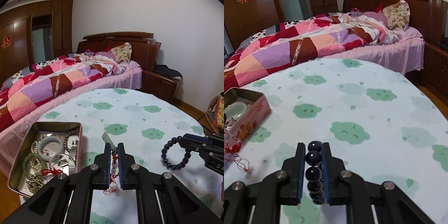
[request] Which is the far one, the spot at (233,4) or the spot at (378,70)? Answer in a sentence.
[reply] Of the pair the spot at (233,4) and the spot at (378,70), the one farther out is the spot at (233,4).
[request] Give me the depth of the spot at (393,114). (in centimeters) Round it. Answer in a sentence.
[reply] From the viewpoint of this photo, the spot at (393,114) is 26cm away.
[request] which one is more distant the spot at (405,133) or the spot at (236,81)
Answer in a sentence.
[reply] Between the spot at (405,133) and the spot at (236,81), the greater distance from the camera belongs to the spot at (236,81).
